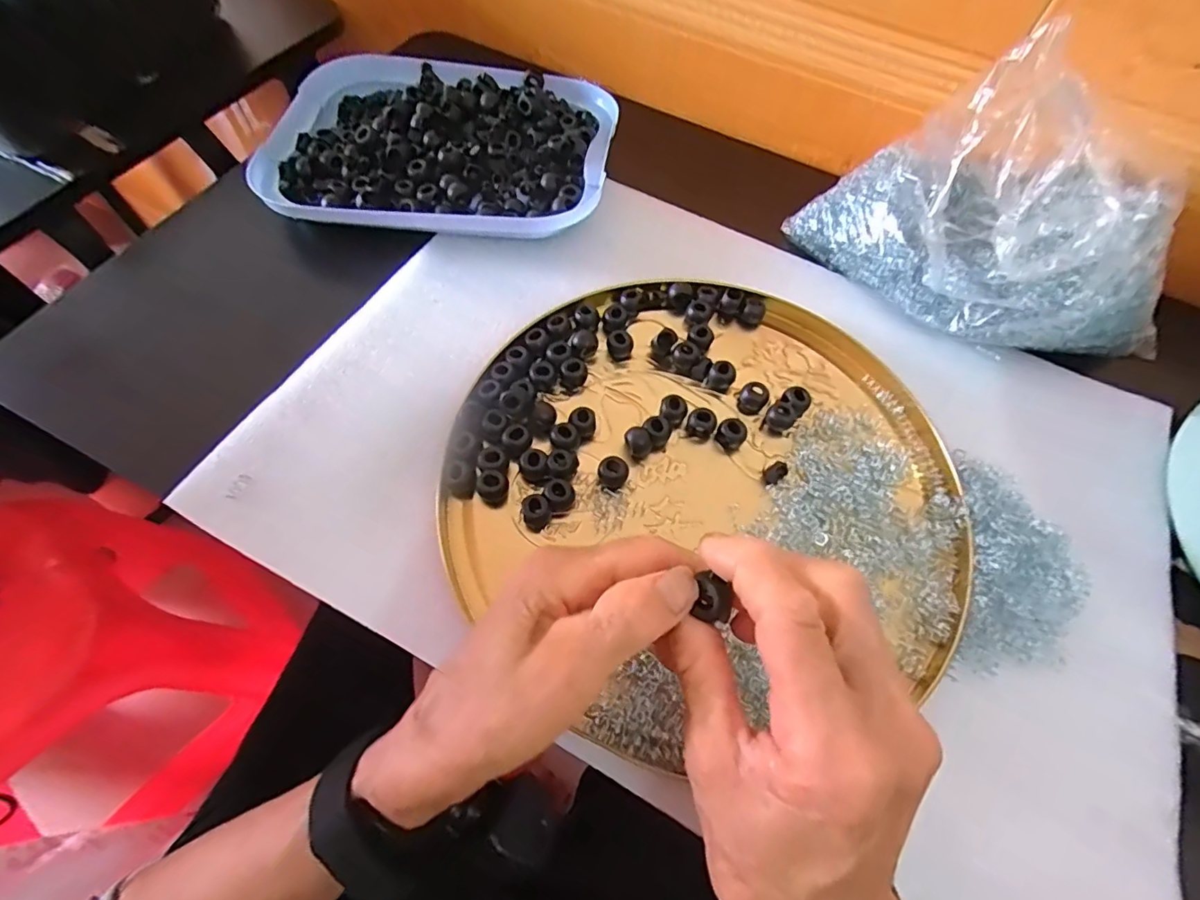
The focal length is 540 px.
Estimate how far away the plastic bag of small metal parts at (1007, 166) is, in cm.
33.8
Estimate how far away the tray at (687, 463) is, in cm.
31.7
